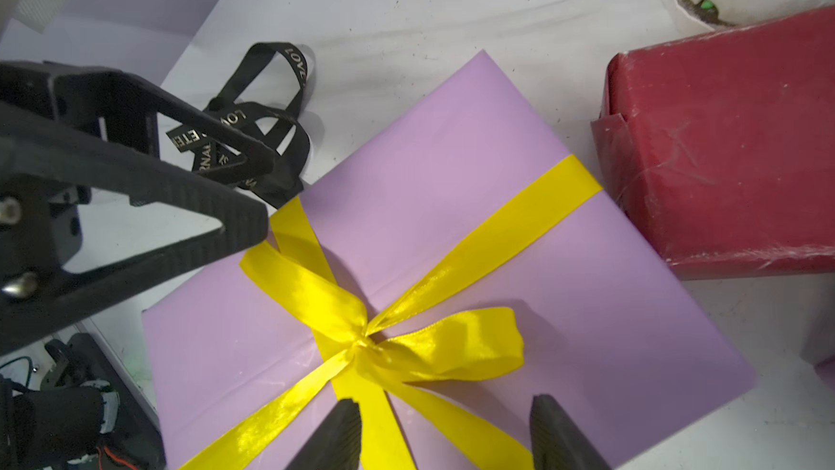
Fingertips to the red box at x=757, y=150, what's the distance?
The Euclidean distance from the gripper fingertips to the red box at x=757, y=150 is 20.6 centimeters.
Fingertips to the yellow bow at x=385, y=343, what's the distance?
The Euclidean distance from the gripper fingertips to the yellow bow at x=385, y=343 is 4.5 centimeters.
